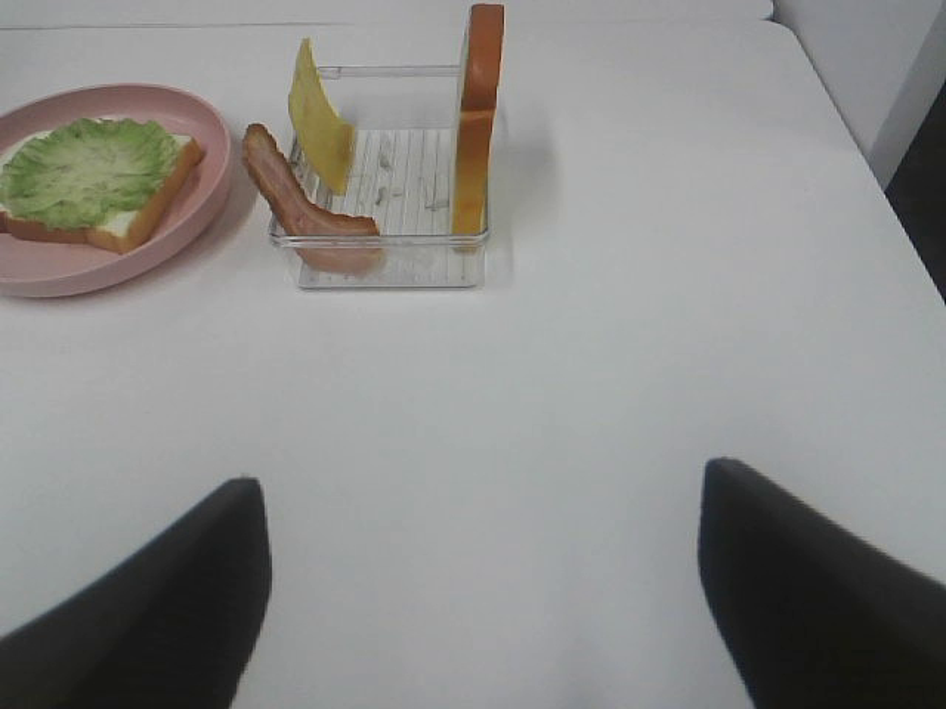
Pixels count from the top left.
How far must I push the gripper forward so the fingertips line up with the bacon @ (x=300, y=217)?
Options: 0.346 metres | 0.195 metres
0.346 metres
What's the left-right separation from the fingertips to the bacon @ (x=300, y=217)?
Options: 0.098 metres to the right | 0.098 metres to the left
0.098 metres to the left
